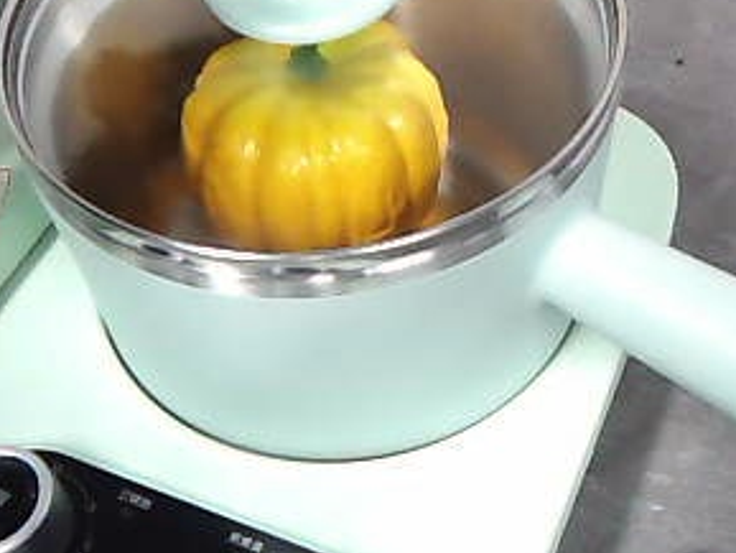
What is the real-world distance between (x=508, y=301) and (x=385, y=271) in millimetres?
44

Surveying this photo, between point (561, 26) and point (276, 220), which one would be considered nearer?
point (561, 26)

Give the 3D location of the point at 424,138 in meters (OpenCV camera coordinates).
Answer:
(0.016, -0.040, 0.337)

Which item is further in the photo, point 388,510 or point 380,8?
point 388,510

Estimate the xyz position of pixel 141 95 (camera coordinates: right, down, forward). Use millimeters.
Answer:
(-68, -54, 348)

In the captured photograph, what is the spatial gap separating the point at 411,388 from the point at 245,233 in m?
0.08

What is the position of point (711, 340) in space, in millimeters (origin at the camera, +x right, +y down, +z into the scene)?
(79, 15, 262)

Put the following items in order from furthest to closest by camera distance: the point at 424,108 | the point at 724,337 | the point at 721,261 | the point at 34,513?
the point at 721,261, the point at 424,108, the point at 34,513, the point at 724,337

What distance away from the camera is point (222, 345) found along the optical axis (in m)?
0.28

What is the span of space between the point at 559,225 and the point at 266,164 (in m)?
0.09

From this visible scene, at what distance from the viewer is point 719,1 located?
509 millimetres

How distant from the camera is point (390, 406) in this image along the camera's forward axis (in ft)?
0.99

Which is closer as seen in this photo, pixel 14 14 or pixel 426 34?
pixel 14 14

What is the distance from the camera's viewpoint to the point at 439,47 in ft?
1.15

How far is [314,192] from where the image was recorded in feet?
1.08

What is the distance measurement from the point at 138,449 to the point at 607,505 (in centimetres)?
15.0

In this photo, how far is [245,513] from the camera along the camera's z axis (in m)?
0.31

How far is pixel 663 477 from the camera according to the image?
370 mm

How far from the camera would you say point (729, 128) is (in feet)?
1.52

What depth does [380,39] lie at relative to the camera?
347mm

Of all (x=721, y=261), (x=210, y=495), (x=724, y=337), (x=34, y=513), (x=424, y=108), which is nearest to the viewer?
(x=724, y=337)

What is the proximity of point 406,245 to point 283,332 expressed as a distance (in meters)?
0.04
